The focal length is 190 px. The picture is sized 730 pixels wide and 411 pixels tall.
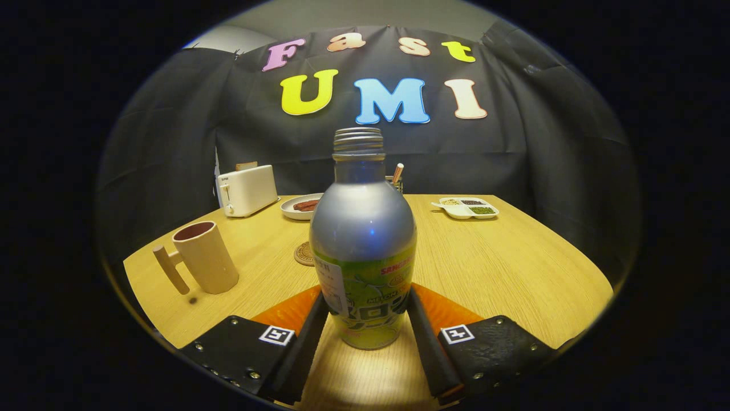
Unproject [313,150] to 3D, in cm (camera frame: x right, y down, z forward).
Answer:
(-25.4, -32.9, 78.6)

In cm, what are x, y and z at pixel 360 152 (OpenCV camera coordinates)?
(-0.4, -3.4, 8.5)

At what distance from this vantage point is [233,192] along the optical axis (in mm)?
469

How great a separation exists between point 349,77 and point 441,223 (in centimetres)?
83.7

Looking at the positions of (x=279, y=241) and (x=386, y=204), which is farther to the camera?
(x=279, y=241)

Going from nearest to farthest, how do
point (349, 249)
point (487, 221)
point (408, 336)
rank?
point (349, 249), point (408, 336), point (487, 221)

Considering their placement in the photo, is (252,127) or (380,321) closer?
(380,321)

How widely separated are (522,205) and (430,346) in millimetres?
901

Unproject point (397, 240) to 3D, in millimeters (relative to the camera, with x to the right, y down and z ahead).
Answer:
(14, 15, 88)

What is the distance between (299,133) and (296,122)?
0.226ft

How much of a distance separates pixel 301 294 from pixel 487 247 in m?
0.301

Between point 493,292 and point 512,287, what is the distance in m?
0.032

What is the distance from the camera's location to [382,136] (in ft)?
2.356

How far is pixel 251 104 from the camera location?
28.60 inches

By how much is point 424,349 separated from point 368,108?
864 millimetres

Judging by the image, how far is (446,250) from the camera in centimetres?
28.4

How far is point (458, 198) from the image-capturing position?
507mm

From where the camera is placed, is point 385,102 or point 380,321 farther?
point 385,102

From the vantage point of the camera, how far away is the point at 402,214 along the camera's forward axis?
92mm

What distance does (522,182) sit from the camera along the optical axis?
2.042 feet

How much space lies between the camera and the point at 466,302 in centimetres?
17.3

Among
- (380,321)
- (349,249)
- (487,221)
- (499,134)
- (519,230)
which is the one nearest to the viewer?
(349,249)

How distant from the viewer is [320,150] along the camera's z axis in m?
0.783
